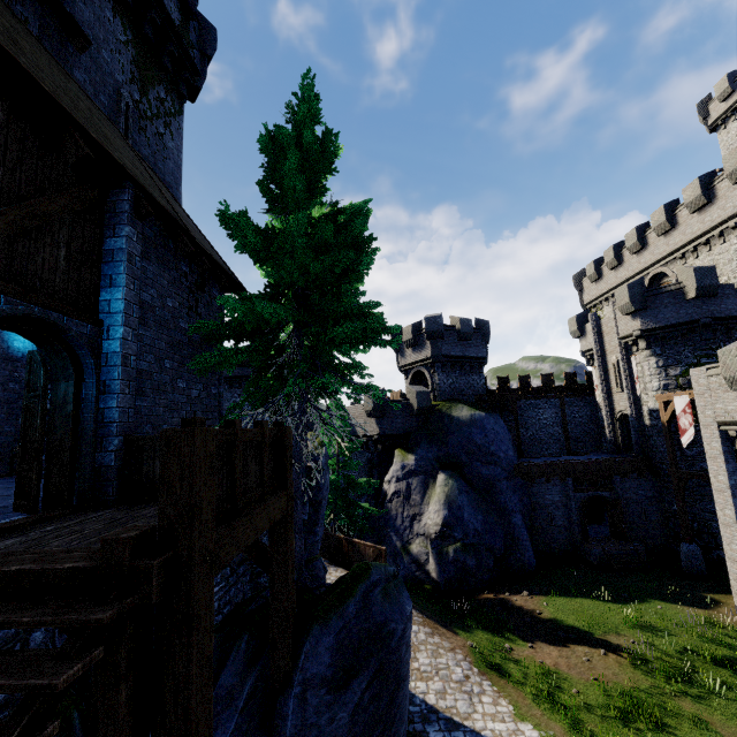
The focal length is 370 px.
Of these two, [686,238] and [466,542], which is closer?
[466,542]

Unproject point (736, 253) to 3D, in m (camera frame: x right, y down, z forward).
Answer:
(22.28, -6.94, 22.31)

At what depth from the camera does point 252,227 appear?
927 cm

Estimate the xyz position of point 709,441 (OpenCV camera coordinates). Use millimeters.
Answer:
(16171, 3463, 17453)

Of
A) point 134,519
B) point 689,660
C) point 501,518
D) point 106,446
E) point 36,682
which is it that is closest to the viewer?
point 36,682

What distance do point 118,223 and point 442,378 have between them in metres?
25.1

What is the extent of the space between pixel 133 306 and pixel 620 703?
56.8 ft

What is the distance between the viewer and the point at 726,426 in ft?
54.9

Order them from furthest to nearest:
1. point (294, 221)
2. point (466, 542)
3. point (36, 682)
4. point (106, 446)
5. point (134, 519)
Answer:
point (466, 542) → point (294, 221) → point (106, 446) → point (134, 519) → point (36, 682)

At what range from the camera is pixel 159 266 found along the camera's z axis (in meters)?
8.53

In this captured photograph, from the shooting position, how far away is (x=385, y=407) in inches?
1112

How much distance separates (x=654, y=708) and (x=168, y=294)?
729 inches

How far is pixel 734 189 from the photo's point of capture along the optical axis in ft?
71.6

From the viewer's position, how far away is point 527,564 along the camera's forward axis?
21.7 meters

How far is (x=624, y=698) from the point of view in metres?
11.5

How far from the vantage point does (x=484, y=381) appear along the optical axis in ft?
103

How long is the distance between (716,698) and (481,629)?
24.9ft

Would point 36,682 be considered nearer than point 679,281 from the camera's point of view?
Yes

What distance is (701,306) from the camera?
73.6 feet

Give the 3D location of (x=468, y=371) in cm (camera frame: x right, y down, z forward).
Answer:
(830, 24, 3070)

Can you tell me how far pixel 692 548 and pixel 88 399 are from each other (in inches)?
1106

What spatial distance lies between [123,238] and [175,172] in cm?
1083

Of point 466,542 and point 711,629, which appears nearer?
point 711,629
